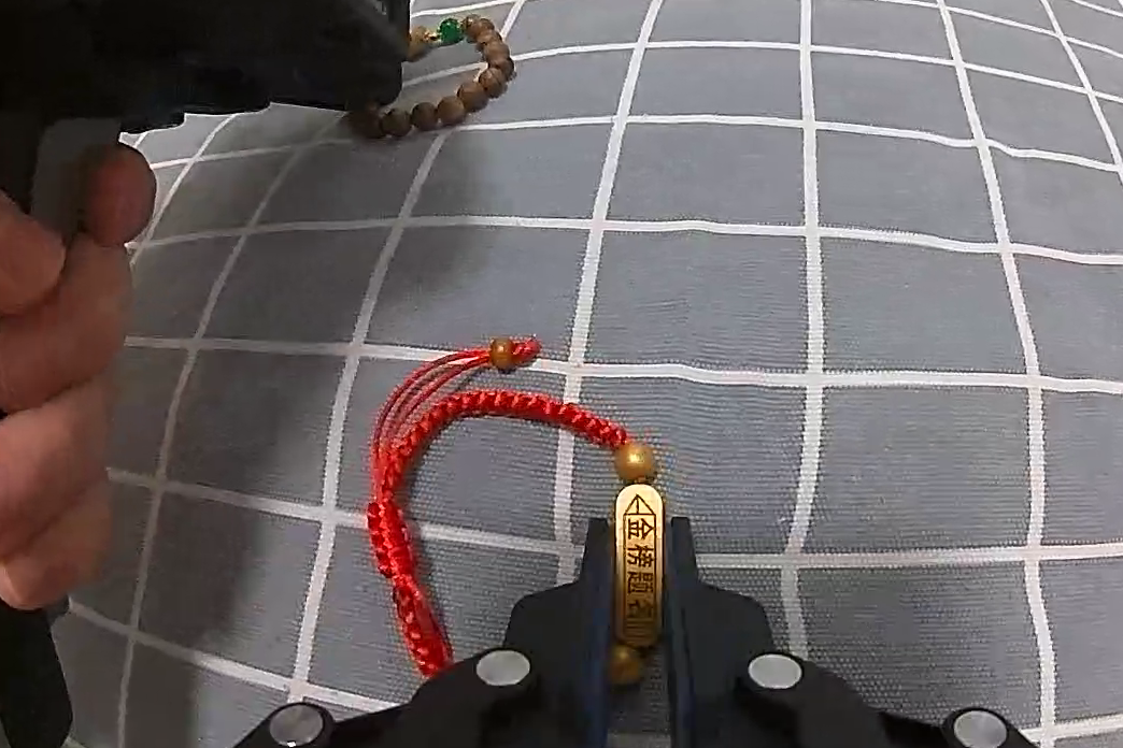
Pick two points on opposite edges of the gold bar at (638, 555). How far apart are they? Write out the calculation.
Real span: about 2.9 cm
Endpoints: (638, 484), (638, 648)
Span in the image = 648 - 484 = 164 px
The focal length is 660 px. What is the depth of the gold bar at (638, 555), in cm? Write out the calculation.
Distance from the camera = focal length * real span / span in the image = 660 * 2.9 / 164 = 11.7 cm
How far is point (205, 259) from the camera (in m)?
0.156
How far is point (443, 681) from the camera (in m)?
0.067
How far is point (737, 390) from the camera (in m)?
0.130
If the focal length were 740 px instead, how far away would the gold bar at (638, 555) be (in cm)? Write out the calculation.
Distance from the camera = focal length * real span / span in the image = 740 * 2.9 / 164 = 13.1 cm
